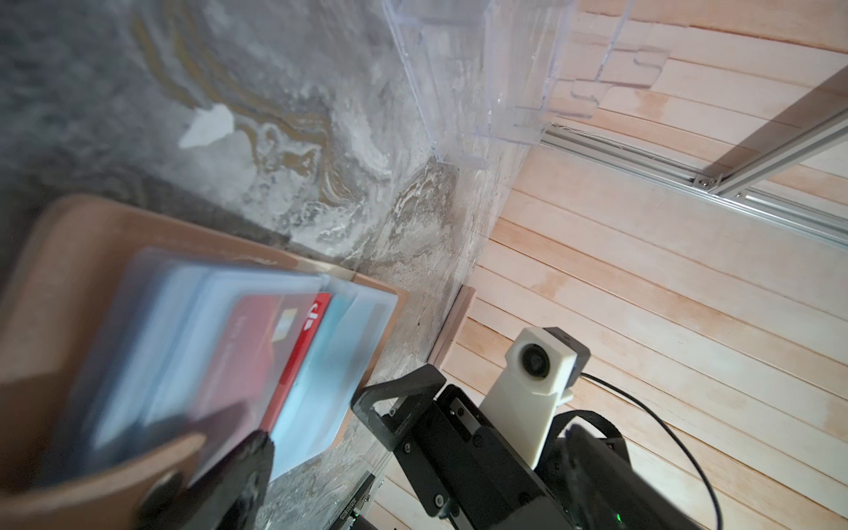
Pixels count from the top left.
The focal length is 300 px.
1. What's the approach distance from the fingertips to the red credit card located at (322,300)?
39 millimetres.
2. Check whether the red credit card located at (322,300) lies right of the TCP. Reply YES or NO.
NO.
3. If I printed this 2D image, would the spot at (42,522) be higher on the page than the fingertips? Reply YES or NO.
NO.
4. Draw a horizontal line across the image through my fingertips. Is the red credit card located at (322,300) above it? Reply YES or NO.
YES.
